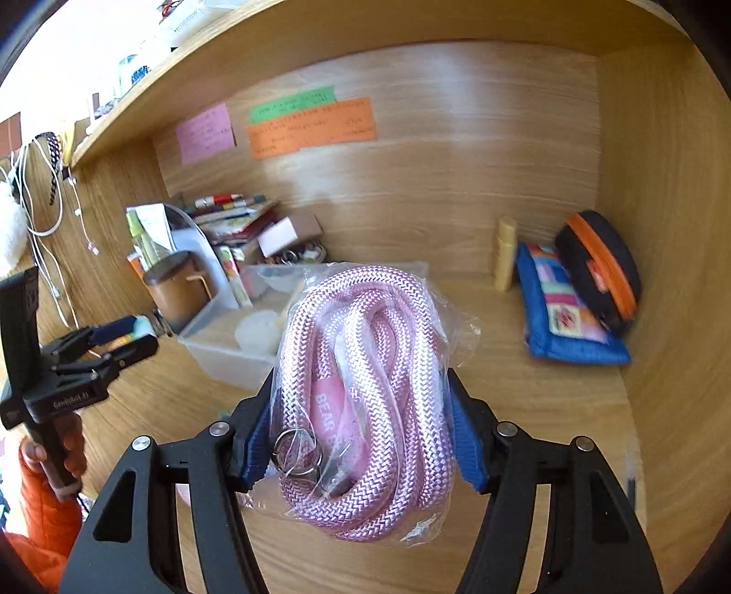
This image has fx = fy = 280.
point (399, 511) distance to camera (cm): 7.8
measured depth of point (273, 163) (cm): 39.7
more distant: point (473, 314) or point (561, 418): point (473, 314)
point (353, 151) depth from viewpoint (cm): 35.5
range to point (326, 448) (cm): 9.1
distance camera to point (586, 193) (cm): 27.3
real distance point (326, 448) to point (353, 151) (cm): 37.5
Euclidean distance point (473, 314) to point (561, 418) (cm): 17.5
